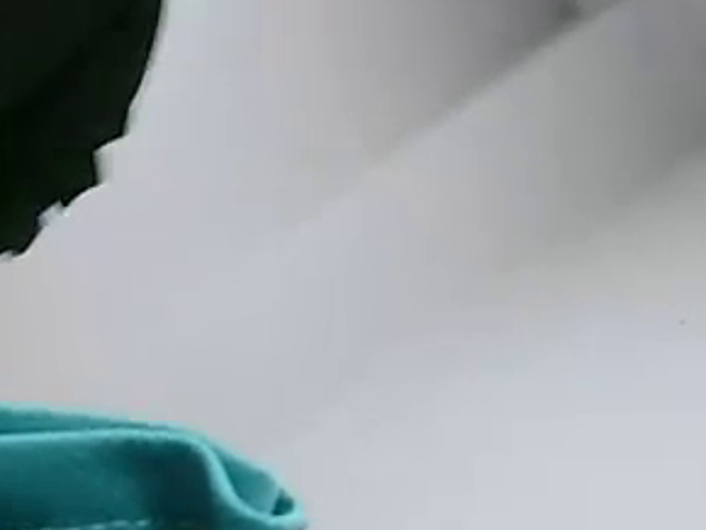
The depth of pixel (149, 361) is 4.2ft.
A straight line from pixel (227, 42) to pixel (149, 361) would be 1.3ft long.
The distance between the lens and pixel (349, 305) is 4.2ft.
